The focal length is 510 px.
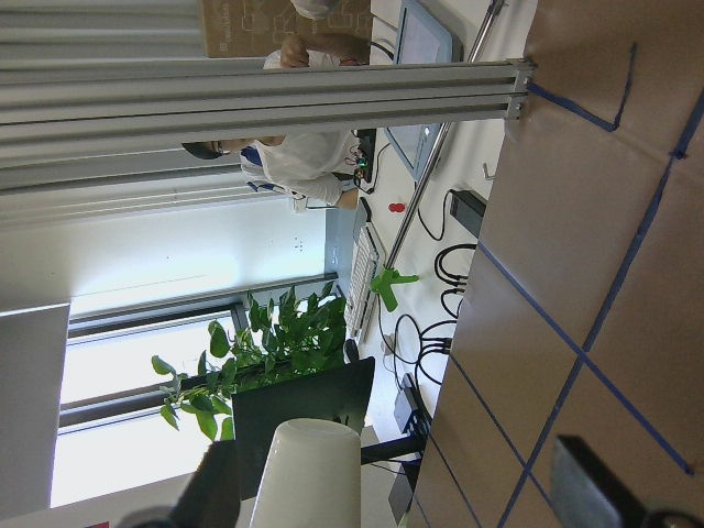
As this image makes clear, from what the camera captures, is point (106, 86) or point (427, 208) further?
point (427, 208)

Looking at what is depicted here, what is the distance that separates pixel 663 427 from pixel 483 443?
1.289 feet

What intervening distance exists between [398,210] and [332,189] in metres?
0.62

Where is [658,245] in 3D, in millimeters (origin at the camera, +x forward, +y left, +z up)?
(478, -283, 14)

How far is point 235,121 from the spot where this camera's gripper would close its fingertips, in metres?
0.43

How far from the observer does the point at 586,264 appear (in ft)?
1.86

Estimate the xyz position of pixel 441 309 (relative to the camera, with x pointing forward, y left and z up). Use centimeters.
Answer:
(109.8, -18.0, -10.5)

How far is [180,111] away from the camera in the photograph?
0.49 m

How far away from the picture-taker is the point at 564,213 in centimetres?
58.8

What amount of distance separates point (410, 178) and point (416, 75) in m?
0.57

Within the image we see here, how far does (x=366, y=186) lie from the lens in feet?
4.52

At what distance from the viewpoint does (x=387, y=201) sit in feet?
4.13

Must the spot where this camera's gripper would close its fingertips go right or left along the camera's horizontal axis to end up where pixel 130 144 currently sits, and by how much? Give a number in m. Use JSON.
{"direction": "left", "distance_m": 0.231}

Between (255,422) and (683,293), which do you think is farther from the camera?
(255,422)

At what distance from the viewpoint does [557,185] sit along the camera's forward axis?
59.2cm

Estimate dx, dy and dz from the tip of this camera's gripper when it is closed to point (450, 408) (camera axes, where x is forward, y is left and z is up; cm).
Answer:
(79.9, -16.3, -21.8)

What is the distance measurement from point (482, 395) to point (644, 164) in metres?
0.48

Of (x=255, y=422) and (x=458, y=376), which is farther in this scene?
(x=255, y=422)

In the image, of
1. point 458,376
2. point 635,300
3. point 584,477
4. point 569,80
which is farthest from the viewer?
point 458,376

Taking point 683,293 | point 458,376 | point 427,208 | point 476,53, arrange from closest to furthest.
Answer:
1. point 683,293
2. point 476,53
3. point 458,376
4. point 427,208

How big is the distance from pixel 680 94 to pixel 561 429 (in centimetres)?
42.4

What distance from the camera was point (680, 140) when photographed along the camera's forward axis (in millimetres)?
440

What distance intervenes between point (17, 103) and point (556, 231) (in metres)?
0.57

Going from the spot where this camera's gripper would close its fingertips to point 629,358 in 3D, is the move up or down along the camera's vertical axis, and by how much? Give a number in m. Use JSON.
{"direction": "down", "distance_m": 0.042}

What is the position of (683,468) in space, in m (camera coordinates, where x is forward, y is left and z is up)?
(0.490, -0.316, -0.201)

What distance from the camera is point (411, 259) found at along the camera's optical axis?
1179mm

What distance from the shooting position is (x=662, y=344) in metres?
0.49
